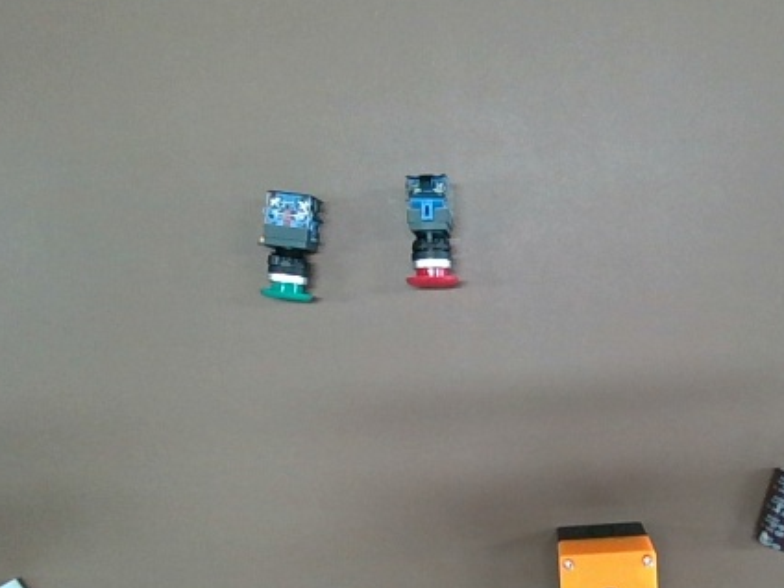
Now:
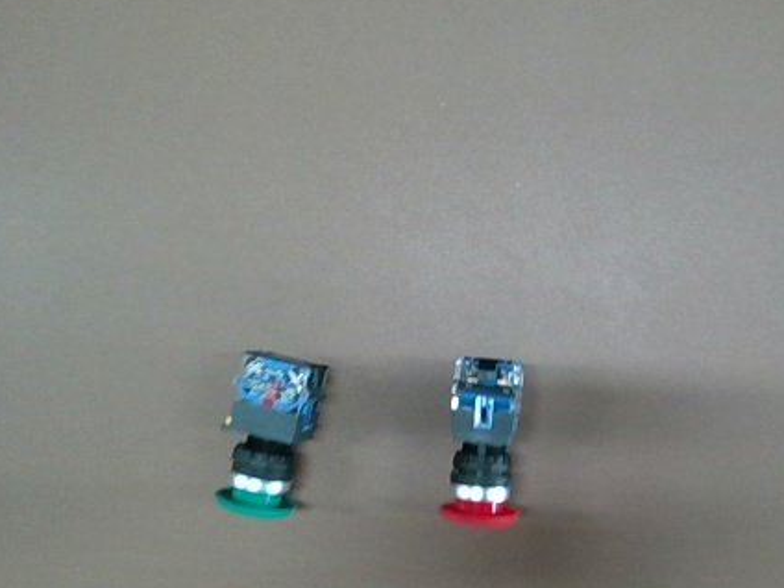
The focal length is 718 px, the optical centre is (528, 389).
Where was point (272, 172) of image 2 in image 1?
[269, 72]
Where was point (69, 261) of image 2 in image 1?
[138, 149]
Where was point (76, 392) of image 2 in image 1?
[154, 240]
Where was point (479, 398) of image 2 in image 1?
[423, 201]
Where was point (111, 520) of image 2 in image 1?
[189, 325]
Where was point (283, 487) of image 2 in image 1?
[304, 281]
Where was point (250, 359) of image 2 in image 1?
[271, 196]
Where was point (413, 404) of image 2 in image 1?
[382, 220]
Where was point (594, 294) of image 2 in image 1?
[492, 132]
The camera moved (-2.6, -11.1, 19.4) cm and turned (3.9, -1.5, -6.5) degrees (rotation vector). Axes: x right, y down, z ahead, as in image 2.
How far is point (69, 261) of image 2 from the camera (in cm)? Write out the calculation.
In image 1: (138, 149)
Lens distortion: small
Corrected for the turn = (138, 149) rotated by (-3.9, 1.5, 6.5) degrees = (196, 165)
Shift in x = 196 - 69 = 127 px
Pixels from centre = 196 - 528 = -332 px
Depth = (focal length · move right - pixels from centre · move ahead) / shift = (718 · (-2.6) - (-332) · 19.4) / 127 = (-1866.8 - (-6440.8)) / 127 = 4574 / 127 = 36.0 cm
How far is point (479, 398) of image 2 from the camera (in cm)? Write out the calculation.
In image 1: (423, 201)
Lens distortion: small
Corrected for the turn = (423, 201) rotated by (-3.9, 1.5, 6.5) degrees = (462, 243)
Shift in y = 243 - 398 = -155 px
Pixels from centre = 243 - 389 = -146 px
Depth = (focal length · move down - pixels from centre · move ahead) / shift = (718 · (-11.1) - (-146) · 19.4) / (-155) = (-7969.8 - (-2832.4)) / (-155) = -5137.4 / (-155) = 33.1 cm
